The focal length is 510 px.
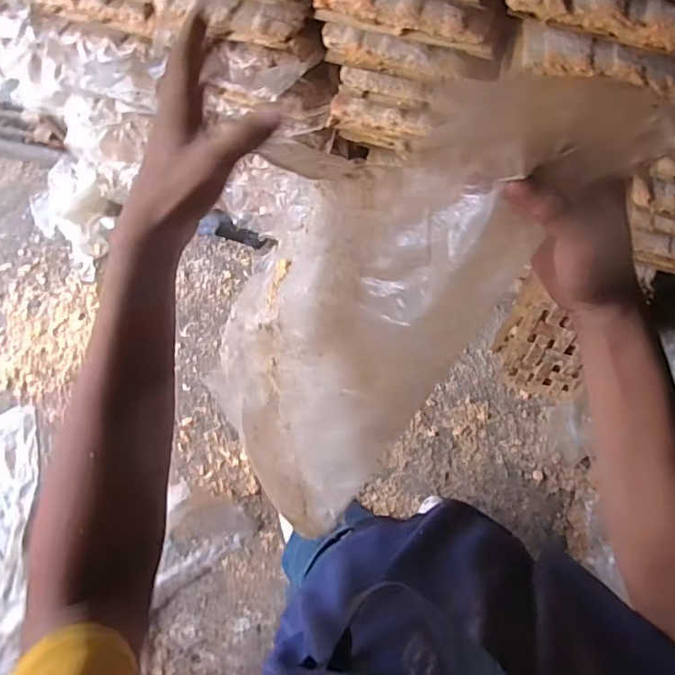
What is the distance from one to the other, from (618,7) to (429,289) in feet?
1.449

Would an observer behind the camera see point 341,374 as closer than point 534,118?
No

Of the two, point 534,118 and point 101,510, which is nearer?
point 534,118

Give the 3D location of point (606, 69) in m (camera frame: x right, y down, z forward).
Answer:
(0.333, -0.331, 0.552)

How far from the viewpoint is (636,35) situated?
0.500 metres

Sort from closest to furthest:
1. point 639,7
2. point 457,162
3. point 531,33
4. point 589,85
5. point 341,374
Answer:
point 589,85
point 457,162
point 341,374
point 639,7
point 531,33

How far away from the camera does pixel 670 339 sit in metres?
1.190

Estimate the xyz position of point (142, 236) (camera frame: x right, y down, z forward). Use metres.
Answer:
(-0.117, -0.065, 0.325)

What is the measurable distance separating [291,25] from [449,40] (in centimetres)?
26.0

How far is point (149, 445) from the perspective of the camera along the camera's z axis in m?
0.358

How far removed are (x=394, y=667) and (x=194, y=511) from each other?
1189 mm

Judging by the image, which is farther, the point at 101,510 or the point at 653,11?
the point at 653,11

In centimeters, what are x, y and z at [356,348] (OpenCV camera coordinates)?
(1.8, 0.5, 40.4)

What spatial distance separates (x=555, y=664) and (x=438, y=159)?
10.96 inches

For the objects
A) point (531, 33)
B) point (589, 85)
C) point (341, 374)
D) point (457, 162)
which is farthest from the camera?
point (531, 33)

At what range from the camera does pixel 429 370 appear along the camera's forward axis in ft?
1.266

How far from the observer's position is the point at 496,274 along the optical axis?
319 millimetres

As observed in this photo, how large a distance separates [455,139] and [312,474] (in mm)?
388

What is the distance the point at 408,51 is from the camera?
2.199ft

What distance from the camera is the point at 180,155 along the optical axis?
31.6 centimetres

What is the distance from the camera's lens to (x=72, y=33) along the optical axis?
0.904 meters

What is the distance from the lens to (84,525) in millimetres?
330

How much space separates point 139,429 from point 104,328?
6.7cm
